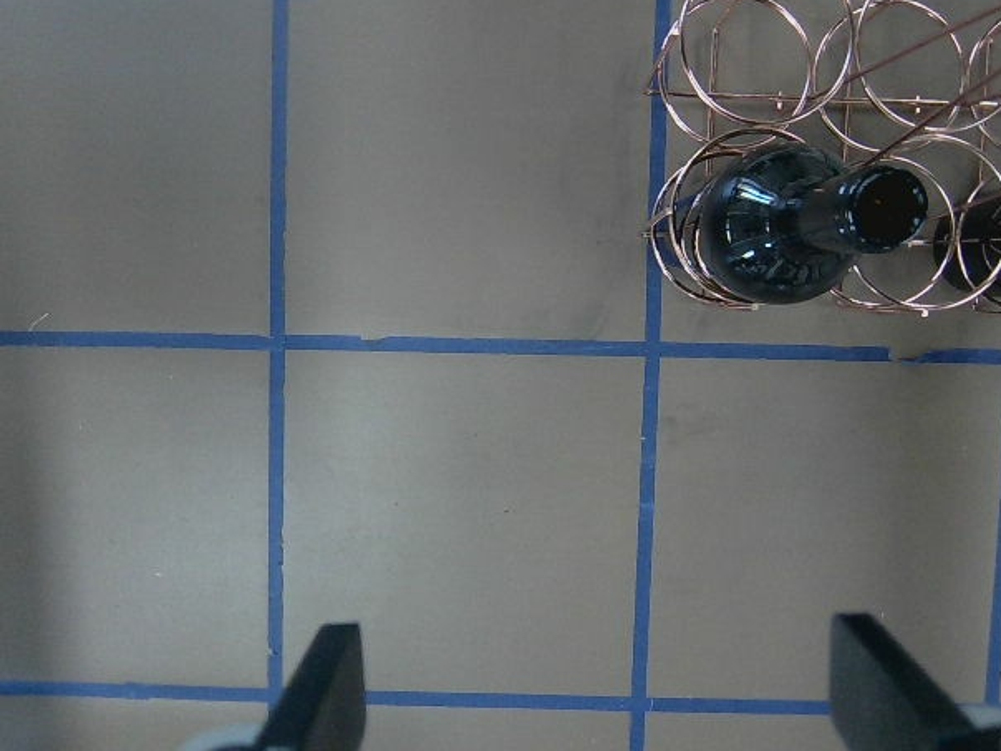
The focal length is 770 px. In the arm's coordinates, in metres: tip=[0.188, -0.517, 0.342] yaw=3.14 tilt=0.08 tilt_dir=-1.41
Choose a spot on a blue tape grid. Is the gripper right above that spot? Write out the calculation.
Blue tape grid: at (650, 348)
Spot straight below the gripper: (561, 435)
Offset right in the picture ≈ 0.059 m
Offset up in the picture ≈ 0.056 m
Picture right, in the arm's axes = (cos(yaw), sin(yaw)) = (cos(3.14), sin(3.14)) = (-1.000, 0.002)
Picture up, in the arm's axes = (-sin(yaw), cos(yaw)) = (-0.002, -1.000)
Move = offset right · picture right + offset up · picture up = 0.059 · (-1.000, 0.002) + 0.056 · (-0.002, -1.000) = (-0.059, -0.056) m
New position = tip + move = (0.188, -0.517) + (-0.059, -0.056) = (0.129, -0.573) m
Length of the move = √((-0.059)² + (-0.056)²) = 0.081 m
Lined up (within 0.02 m)? 0.081 ≥ 0.02, so no
